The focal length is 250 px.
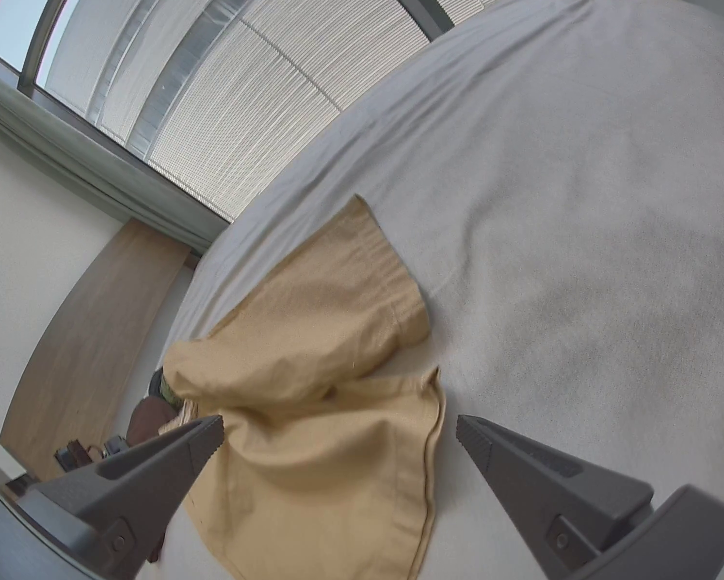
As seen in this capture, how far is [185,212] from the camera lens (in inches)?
42.23

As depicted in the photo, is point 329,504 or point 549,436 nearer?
point 549,436

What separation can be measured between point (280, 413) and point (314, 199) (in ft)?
1.251

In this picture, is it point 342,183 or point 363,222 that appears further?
point 342,183

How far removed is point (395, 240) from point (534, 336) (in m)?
0.151

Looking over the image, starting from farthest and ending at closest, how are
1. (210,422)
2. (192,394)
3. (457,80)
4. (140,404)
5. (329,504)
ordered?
(140,404) > (457,80) > (192,394) > (329,504) > (210,422)

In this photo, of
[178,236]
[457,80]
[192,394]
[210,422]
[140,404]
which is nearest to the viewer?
[210,422]

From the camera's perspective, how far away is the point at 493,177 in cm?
19.5

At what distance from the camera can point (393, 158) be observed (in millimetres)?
336

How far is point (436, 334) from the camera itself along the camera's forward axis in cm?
16.2

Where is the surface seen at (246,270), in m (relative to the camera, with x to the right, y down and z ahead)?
(-0.250, -0.043, 0.509)

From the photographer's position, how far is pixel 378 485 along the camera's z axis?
13.2 cm

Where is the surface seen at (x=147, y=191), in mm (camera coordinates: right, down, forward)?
(-1036, -489, 921)

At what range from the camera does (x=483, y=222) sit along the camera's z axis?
180 mm

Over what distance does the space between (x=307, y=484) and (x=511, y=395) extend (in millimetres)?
149

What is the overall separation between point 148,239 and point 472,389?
1.533m

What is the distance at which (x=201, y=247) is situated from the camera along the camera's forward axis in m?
1.230

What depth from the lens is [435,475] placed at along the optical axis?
0.381 ft

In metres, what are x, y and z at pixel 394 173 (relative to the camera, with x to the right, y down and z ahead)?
(0.044, -0.150, 0.309)

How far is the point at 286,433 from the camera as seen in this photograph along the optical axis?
0.585ft

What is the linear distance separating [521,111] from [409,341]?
268mm

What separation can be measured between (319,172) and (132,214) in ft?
3.911

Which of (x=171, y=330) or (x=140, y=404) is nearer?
(x=140, y=404)
